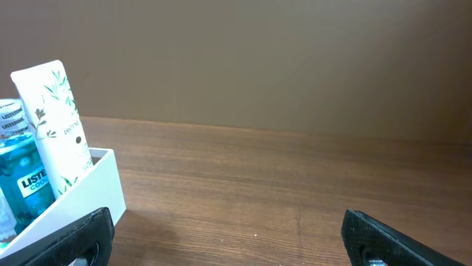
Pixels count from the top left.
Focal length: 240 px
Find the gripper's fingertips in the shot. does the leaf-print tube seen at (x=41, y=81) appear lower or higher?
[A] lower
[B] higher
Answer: [B] higher
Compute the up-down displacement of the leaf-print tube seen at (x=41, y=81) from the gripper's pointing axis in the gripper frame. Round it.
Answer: 2 cm up
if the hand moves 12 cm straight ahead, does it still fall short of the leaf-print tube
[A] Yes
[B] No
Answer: [A] Yes
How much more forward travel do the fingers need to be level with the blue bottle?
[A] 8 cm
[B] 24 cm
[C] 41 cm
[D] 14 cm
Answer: [D] 14 cm
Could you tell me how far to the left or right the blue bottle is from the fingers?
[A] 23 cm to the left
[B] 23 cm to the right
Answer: [A] 23 cm to the left
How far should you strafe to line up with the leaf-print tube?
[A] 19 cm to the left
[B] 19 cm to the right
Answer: [A] 19 cm to the left
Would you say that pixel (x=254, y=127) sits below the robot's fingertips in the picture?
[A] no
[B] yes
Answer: [A] no
